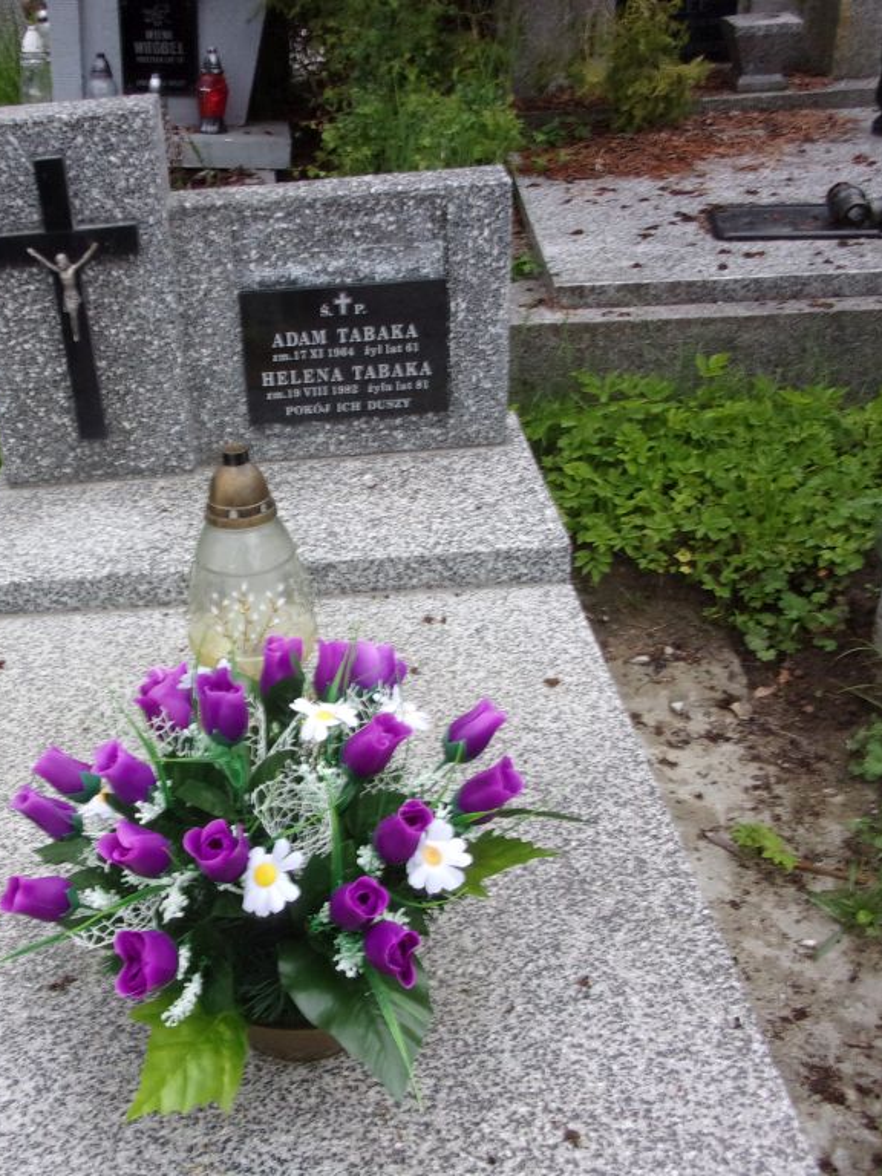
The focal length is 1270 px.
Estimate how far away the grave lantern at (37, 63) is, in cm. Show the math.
Edges: (32, 23), (37, 103)
True size ≈ 28.1 cm
Apparent size = sqrt((37 - 32)^2 + (103 - 23)^2) = 80 px
Distance from the camera = focal length * true size / apparent size = 1270 * 28.1 / 80 = 446.1 cm
